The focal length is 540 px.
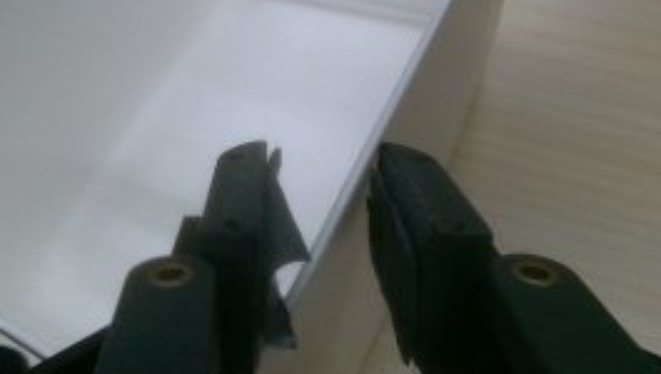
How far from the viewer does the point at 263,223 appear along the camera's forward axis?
0.08 m

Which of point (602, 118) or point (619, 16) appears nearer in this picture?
point (602, 118)

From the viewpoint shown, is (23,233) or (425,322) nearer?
(425,322)

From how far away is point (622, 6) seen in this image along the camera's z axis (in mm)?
301

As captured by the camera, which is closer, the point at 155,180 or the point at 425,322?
the point at 425,322

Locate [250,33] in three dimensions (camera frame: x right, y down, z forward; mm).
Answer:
(-47, -90, 309)

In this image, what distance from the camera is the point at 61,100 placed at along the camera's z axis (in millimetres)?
244

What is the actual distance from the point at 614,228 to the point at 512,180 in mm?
45

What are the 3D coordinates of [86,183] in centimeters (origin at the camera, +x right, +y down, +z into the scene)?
(-12.5, -0.2, 26.5)

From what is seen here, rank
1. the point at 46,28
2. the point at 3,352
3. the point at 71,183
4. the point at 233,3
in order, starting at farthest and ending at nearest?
the point at 233,3, the point at 71,183, the point at 46,28, the point at 3,352

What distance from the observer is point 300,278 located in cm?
9.0

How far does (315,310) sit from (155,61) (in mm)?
231

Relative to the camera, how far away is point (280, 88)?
0.29 metres

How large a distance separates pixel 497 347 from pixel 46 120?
23.4cm

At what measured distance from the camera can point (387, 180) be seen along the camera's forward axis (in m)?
0.10

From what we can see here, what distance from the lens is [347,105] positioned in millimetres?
280

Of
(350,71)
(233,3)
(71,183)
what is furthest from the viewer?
(233,3)

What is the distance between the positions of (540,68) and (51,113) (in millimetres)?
244

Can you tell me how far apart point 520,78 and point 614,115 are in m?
0.05

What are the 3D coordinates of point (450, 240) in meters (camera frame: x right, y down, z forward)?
(0.016, 0.007, 0.074)

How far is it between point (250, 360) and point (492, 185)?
0.661 feet

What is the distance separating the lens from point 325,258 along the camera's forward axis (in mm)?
94

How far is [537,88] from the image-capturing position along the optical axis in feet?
0.92
